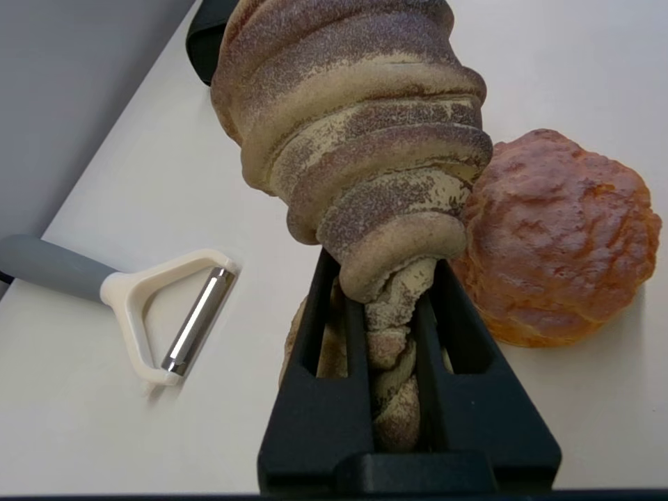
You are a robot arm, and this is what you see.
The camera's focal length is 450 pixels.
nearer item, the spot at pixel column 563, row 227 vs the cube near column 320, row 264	not in view
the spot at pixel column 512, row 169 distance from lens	5.4 inches
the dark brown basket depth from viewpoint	not in the image
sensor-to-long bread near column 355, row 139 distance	3.3 inches
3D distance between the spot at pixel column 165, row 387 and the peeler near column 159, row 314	1.5 inches
